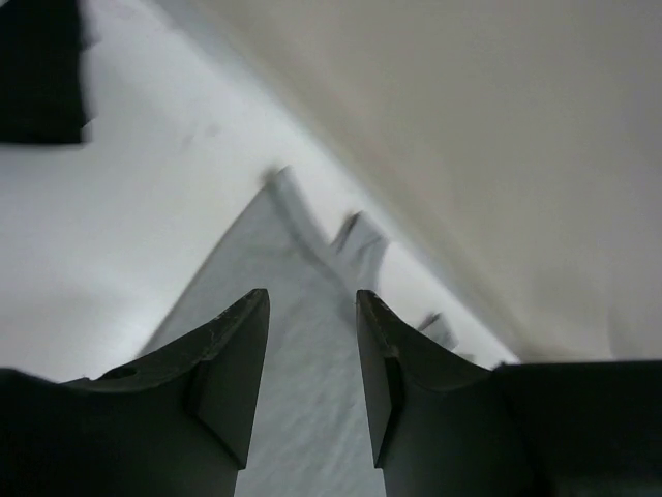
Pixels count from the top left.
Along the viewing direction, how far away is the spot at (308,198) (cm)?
34.9 cm.
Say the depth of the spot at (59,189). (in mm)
218 mm.
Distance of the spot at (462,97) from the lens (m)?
0.289 m.
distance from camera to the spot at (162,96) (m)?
0.265 m.
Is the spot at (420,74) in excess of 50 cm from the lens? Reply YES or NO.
NO.
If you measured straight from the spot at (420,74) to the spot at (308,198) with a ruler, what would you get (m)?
0.131 m.
